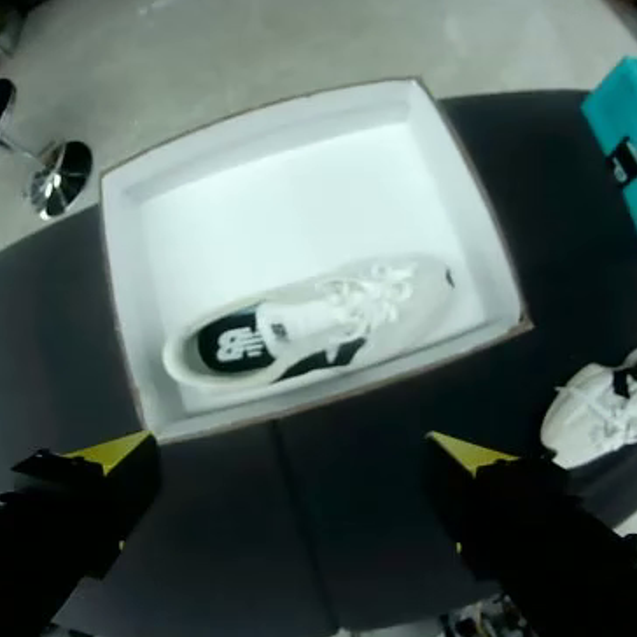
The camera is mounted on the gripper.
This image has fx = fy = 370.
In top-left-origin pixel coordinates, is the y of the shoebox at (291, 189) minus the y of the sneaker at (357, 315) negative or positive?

Negative.

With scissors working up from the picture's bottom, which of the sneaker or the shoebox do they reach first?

The sneaker.

